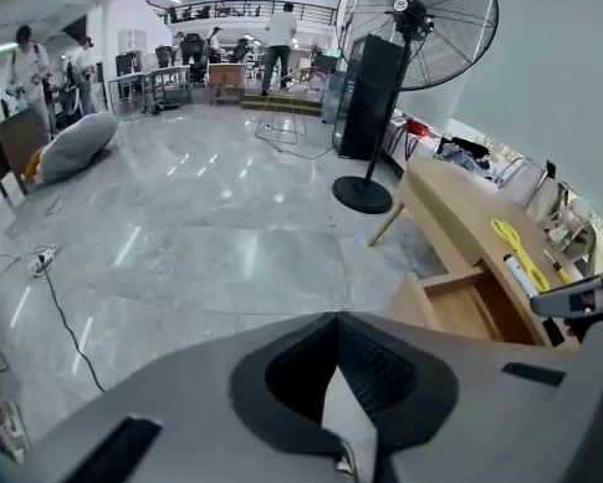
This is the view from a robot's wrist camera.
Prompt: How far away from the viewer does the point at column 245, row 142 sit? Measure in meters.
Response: approximately 1.71 metres

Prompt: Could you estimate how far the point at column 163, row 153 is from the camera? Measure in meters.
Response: approximately 1.45 metres

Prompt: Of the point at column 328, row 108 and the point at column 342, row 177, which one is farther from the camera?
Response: the point at column 328, row 108

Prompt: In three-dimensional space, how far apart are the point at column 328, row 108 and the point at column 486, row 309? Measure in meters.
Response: approximately 3.02 metres

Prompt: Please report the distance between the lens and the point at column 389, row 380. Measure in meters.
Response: approximately 0.07 metres

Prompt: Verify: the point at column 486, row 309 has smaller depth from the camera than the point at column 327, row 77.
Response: yep

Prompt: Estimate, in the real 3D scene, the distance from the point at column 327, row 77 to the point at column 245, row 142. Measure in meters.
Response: approximately 2.43 metres

